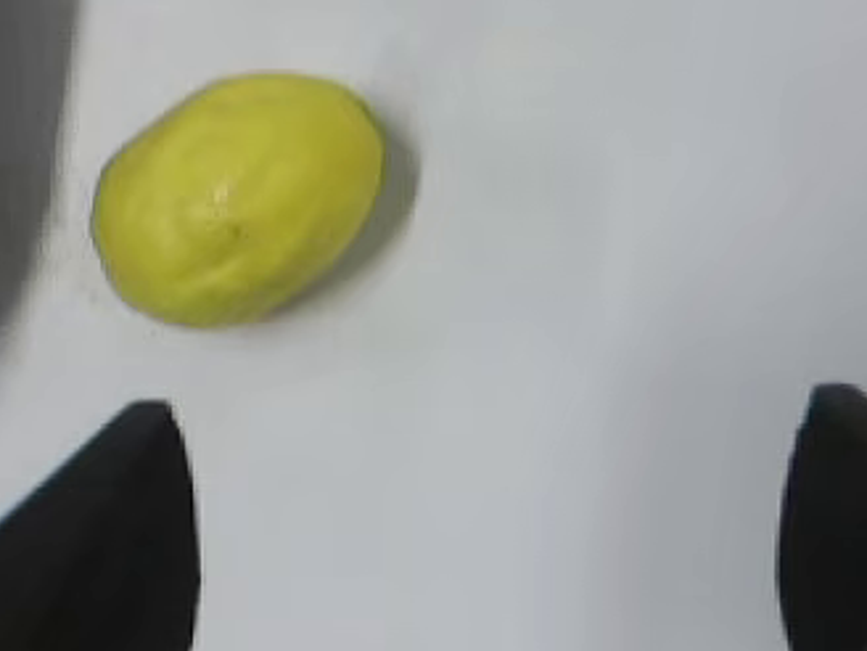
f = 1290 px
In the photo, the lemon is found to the left of the gripper.
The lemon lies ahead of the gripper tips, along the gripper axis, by 197 mm.
